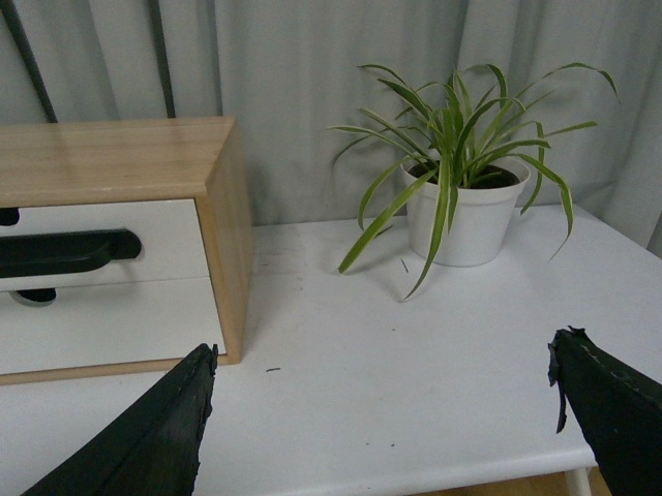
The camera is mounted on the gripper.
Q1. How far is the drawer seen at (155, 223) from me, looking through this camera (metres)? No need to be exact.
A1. 0.35

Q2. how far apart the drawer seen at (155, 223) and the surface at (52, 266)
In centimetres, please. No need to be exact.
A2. 8

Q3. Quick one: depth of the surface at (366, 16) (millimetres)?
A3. 566

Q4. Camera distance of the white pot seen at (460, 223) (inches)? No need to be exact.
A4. 22

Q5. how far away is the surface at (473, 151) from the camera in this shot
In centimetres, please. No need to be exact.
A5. 59

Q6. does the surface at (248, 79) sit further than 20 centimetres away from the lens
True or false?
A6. true

